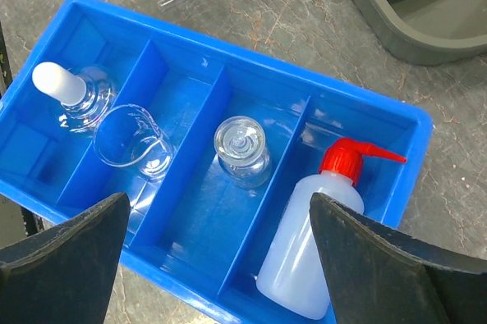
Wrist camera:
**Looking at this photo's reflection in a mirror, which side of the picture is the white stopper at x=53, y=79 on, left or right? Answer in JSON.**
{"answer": "right"}

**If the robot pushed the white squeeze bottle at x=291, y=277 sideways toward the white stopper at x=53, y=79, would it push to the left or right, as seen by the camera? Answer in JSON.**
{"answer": "left"}

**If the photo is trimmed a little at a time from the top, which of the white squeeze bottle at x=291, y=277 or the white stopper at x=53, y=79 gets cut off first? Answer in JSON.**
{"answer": "the white stopper"}

